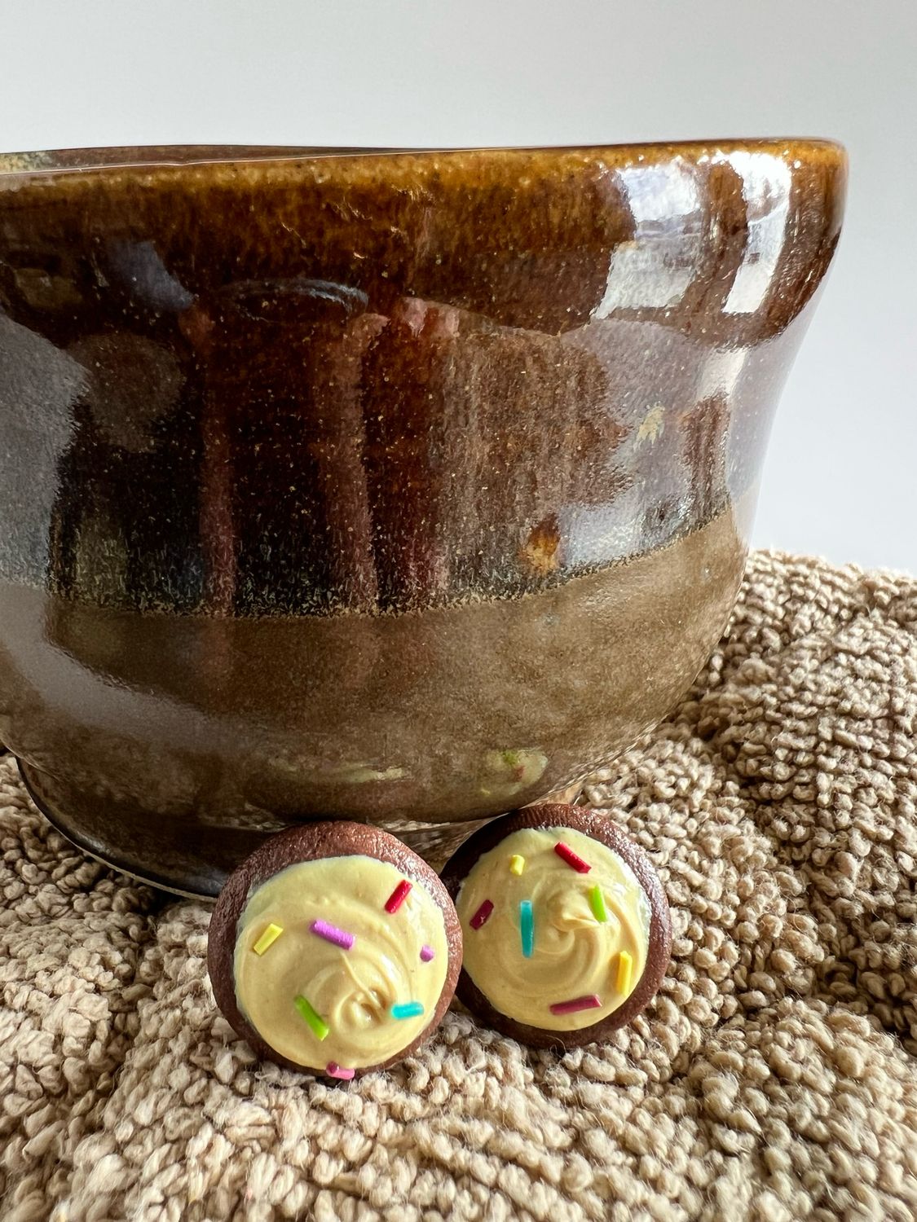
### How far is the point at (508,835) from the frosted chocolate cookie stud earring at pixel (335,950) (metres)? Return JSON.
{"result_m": 0.015}

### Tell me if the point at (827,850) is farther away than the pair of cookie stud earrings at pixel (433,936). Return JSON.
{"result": true}

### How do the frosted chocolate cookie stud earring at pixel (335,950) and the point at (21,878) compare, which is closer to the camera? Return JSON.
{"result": "frosted chocolate cookie stud earring at pixel (335,950)"}

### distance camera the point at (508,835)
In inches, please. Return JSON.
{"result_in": 4.4}

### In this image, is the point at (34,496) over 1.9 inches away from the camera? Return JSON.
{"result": true}

